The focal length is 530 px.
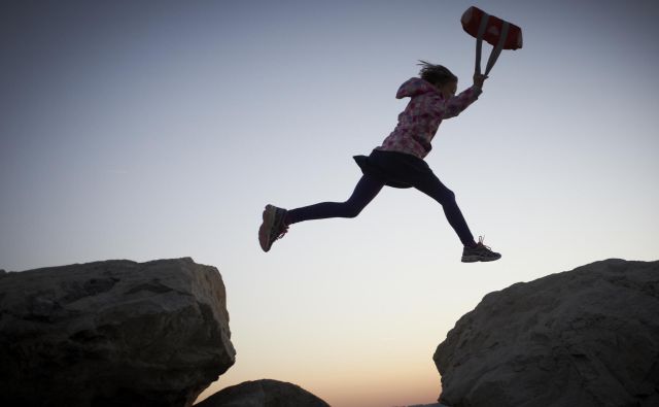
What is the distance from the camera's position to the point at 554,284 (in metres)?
4.77

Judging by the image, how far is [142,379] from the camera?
402cm

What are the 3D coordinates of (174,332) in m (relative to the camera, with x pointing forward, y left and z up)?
(3.96, 1.17, -0.97)

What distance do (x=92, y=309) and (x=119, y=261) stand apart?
841 mm

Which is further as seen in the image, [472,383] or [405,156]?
[405,156]

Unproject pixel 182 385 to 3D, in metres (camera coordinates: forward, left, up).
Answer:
(4.21, 1.18, -1.46)

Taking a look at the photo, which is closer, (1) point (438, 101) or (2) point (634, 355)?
(2) point (634, 355)

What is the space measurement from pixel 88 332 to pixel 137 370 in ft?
1.60

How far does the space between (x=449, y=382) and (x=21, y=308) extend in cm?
335

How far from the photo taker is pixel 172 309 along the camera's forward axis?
3906 millimetres

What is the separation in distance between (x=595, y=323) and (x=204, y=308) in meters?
3.02

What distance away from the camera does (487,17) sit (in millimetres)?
5188

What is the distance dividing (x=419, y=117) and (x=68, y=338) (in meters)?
3.44

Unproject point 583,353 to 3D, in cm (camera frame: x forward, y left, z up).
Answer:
(379, -183, -109)

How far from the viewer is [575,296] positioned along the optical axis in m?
4.36

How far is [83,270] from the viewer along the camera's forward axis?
4426 mm

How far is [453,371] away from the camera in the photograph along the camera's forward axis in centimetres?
452

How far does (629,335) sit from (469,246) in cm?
146

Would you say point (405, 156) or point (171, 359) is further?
point (405, 156)

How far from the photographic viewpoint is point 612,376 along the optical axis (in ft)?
12.0

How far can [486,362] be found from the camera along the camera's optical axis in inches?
166
